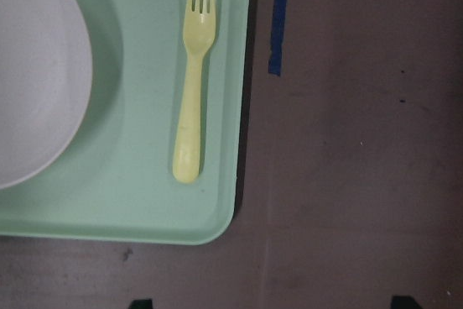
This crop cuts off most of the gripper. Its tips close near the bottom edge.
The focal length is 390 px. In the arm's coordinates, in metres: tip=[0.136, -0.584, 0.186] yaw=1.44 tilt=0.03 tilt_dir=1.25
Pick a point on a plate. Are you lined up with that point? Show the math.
Plate: pixel (31, 53)
Where the gripper would land: (249, 208)
Gap right in the picture ~ -0.171 m
Gap up in the picture ~ 0.134 m
Picture right, in the arm's axes = (cos(yaw), sin(yaw)) = (cos(1.44), sin(1.44)) = (0.130, 0.991)
Picture up, in the arm's axes = (-sin(yaw), cos(yaw)) = (-0.991, 0.130)
Move = gap right * picture right + gap up * picture up = -0.171 * (0.130, 0.991) + 0.134 * (-0.991, 0.130) = (-0.155, -0.152) m
Goal = tip + move = (0.136, -0.584) + (-0.155, -0.152) = (-0.019, -0.736) m
Length of the move = sqrt((-0.155)**2 + (-0.152)**2) = 0.217 m
Lined up (within 0.02 m)? 0.217 >= 0.02, so no
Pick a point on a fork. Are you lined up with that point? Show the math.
Fork: pixel (200, 13)
Where the gripper would land: (249, 208)
Gap right in the picture ~ -0.035 m
Gap up in the picture ~ 0.161 m
Picture right, in the arm's axes = (cos(yaw), sin(yaw)) = (cos(1.44), sin(1.44)) = (0.130, 0.991)
Picture up, in the arm's axes = (-sin(yaw), cos(yaw)) = (-0.991, 0.130)
Move = gap right * picture right + gap up * picture up = -0.035 * (0.130, 0.991) + 0.161 * (-0.991, 0.130) = (-0.164, -0.014) m
Goal = tip + move = (0.136, -0.584) + (-0.164, -0.014) = (-0.028, -0.598) m
Length of the move = sqrt((-0.164)**2 + (-0.014)**2) = 0.165 m
Lined up (within 0.02 m)? 0.165 >= 0.02, so no
